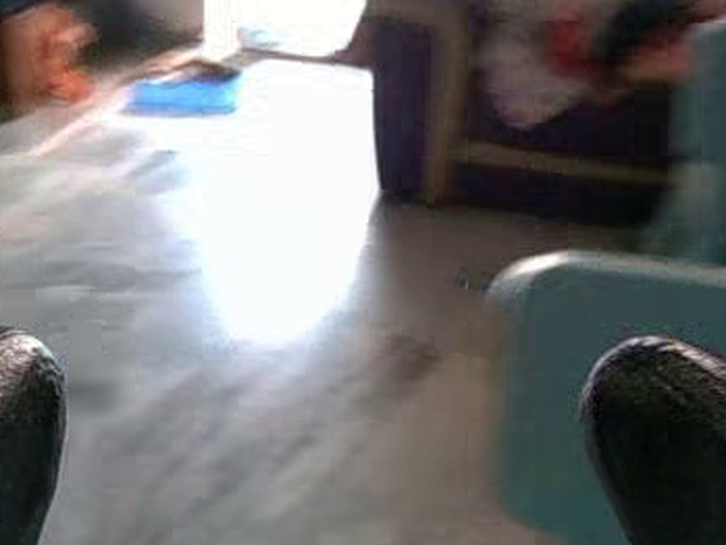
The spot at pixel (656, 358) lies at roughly 0.10 metres from the camera.
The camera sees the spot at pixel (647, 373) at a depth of 0.09 metres.
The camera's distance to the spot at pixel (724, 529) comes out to 0.08 metres.
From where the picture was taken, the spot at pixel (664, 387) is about 0.09 metres away.
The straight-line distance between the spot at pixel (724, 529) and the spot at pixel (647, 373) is 0.02 metres.
